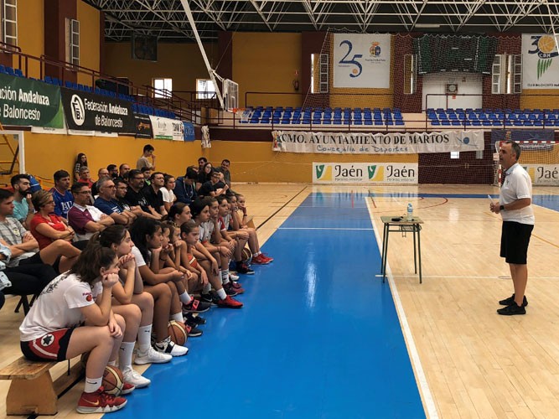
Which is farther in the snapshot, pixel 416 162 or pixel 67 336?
pixel 416 162

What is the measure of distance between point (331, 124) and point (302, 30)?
7.41 m

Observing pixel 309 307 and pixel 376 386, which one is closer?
pixel 376 386

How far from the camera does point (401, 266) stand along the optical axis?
31.6 feet

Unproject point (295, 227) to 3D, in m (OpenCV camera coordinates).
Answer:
(0.37, 0.41, 14.43)

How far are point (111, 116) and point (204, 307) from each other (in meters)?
11.4

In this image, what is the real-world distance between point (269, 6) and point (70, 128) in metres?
20.3

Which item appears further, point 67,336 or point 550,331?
point 550,331

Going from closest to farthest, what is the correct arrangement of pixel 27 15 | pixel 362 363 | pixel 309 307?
pixel 362 363 < pixel 309 307 < pixel 27 15

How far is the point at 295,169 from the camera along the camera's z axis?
3035cm

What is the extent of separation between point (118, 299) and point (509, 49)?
107 feet

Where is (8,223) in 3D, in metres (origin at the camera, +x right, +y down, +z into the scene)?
(-2.78, 0.14, 6.56)

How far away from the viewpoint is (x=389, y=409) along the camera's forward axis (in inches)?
166

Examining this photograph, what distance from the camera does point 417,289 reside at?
796 centimetres

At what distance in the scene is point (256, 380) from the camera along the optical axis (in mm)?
4768

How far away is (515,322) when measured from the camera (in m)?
6.45

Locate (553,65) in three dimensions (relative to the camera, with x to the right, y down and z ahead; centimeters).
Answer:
(1445, -758, 3293)

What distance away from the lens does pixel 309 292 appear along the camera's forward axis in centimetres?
788

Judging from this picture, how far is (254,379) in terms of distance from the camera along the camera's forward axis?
4.81m

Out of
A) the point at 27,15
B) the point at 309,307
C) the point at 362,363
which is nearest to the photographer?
the point at 362,363

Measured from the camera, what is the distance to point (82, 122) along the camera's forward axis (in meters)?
15.1

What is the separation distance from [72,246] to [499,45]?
31.5m

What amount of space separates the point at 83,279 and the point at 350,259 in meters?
6.63
